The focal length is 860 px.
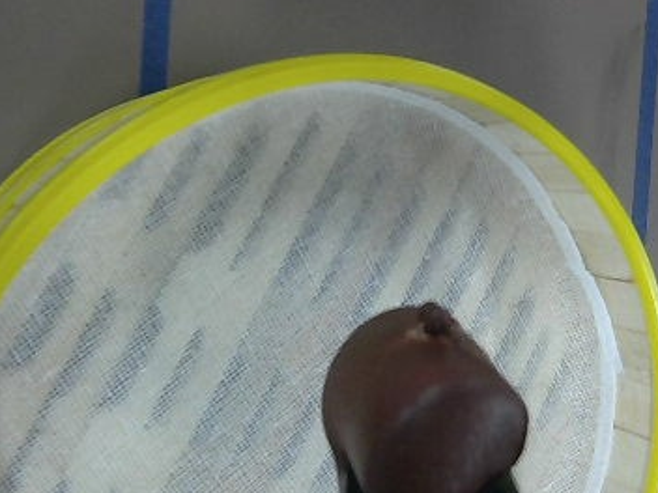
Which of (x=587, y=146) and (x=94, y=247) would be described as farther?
(x=587, y=146)

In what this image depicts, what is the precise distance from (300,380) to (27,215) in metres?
0.101

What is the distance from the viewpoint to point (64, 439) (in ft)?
0.774

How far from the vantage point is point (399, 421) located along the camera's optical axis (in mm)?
128

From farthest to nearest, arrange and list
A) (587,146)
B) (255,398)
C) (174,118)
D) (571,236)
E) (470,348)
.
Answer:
(587,146) > (571,236) > (255,398) > (174,118) > (470,348)

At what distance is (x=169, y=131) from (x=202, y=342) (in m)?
0.072

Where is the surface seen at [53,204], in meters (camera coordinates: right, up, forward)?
(-0.061, 0.009, 0.194)

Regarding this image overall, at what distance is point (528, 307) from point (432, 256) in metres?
0.041

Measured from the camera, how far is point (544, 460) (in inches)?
11.64

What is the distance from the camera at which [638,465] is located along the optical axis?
0.280 meters

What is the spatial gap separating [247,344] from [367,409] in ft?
0.410

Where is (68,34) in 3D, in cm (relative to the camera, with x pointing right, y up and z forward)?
(-9.2, 7.5, 30.8)

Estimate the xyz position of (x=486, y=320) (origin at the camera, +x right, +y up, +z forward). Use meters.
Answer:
(0.052, -0.024, 0.284)

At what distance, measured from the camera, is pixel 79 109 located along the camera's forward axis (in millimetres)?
312

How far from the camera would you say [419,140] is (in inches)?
10.41

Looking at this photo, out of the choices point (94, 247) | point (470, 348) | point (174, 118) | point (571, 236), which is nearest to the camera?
point (470, 348)

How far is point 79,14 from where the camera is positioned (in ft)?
1.012

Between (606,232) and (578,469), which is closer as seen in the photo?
(606,232)

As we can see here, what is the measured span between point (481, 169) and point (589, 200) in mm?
35

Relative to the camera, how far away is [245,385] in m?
0.255

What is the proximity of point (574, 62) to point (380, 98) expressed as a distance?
0.182m

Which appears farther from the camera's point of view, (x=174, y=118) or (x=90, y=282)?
(x=90, y=282)

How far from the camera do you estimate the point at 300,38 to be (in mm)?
342
